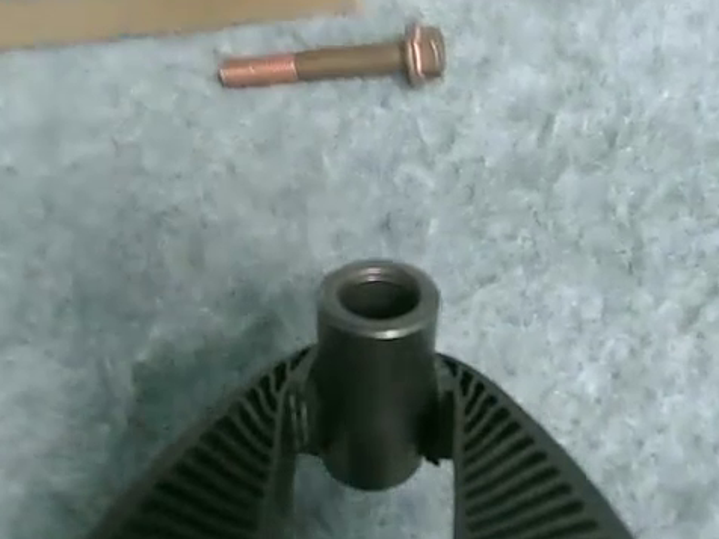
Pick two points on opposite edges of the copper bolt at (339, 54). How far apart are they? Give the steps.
Actual size ≈ 6.7 cm
Opposite edges: (248, 55), (444, 54)
Apparent size = √((444 - 248)² + (55 - 54)²) = 196 px
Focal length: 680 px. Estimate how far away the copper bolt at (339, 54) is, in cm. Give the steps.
Distance = focal length · actual size / apparent size = 680 · 6.7 / 196 = 23.2 cm
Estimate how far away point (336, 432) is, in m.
0.118
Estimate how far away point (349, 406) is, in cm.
11.2
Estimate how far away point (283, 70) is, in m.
0.223
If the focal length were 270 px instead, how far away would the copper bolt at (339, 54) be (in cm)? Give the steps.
Distance = focal length · actual size / apparent size = 270 · 6.7 / 196 = 9.2 cm
